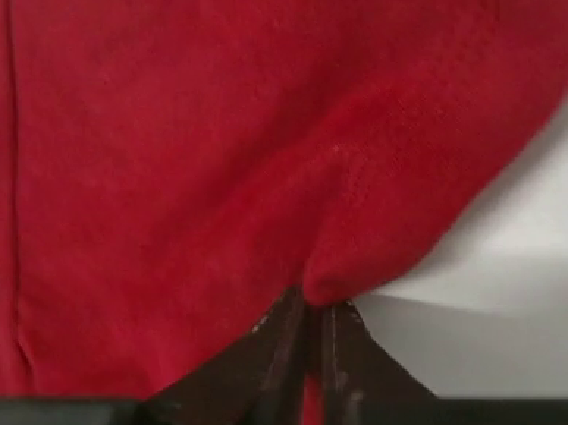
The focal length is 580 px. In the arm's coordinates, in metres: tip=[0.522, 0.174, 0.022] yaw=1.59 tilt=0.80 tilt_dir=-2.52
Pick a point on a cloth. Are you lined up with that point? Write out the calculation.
Cloth: pixel (165, 103)
Where the gripper would land, going straight down: (315, 307)
Offset right in the picture ≈ -0.049 m
Offset up in the picture ≈ 0.051 m
Picture right, in the arm's axes = (cos(yaw), sin(yaw)) = (cos(1.59), sin(1.59)) = (-0.019, 1.000)
Picture up, in the arm's axes = (-sin(yaw), cos(yaw)) = (-1.000, -0.019)
Move = offset right × picture right + offset up × picture up = -0.049 × (-0.019, 1.000) + 0.051 × (-1.000, -0.019) = (-0.050, -0.050) m
Goal = tip + move = (0.522, 0.174) + (-0.050, -0.050) = (0.472, 0.124) m
Length of the move = √((-0.050)² + (-0.050)²) = 0.071 m
Lined up (within 0.02 m)? 0.071 ≥ 0.02, so no
